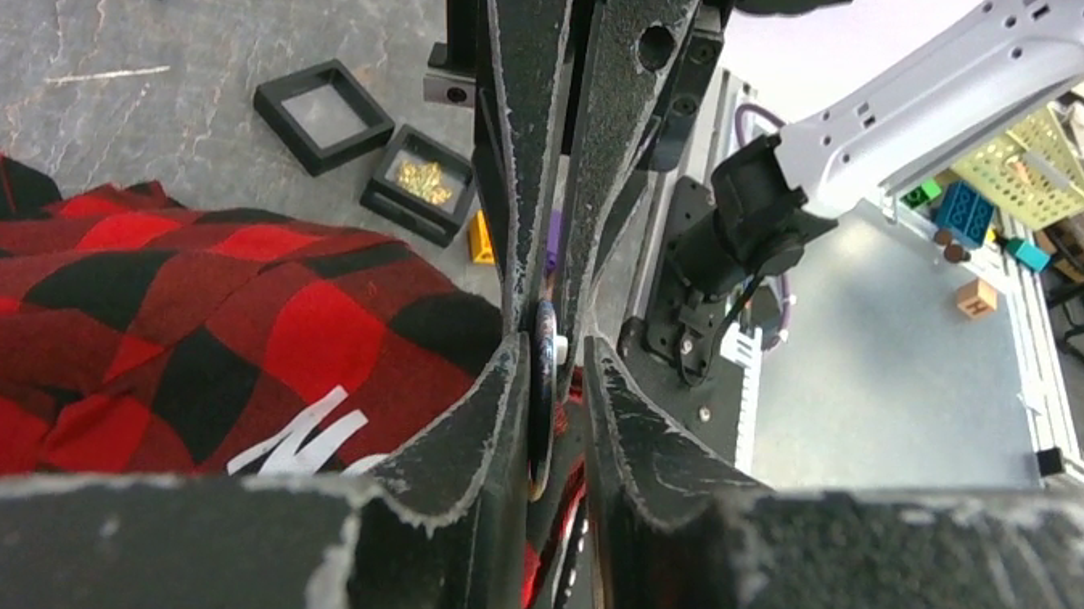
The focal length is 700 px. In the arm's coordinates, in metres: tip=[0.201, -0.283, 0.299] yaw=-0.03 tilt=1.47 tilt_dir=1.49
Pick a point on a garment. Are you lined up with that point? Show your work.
Garment: pixel (123, 333)
Spot straight below the gripper: (322, 564)
Offset right in the picture ≈ -0.107 m
Offset up in the picture ≈ 0.057 m
Picture right, in the arm's axes = (cos(yaw), sin(yaw)) = (cos(-0.03), sin(-0.03)) = (1.000, -0.030)
Picture up, in the arm's axes = (-sin(yaw), cos(yaw)) = (0.030, 1.000)
Move = offset right × picture right + offset up × picture up = -0.107 × (1.000, -0.030) + 0.057 × (0.030, 1.000) = (-0.105, 0.060) m
Goal = tip + move = (0.201, -0.283) + (-0.105, 0.060) = (0.096, -0.223) m
Distance to move = √((-0.105)² + 0.060²) = 0.121 m
Lined up (within 0.02 m)? 0.121 ≥ 0.02, so no
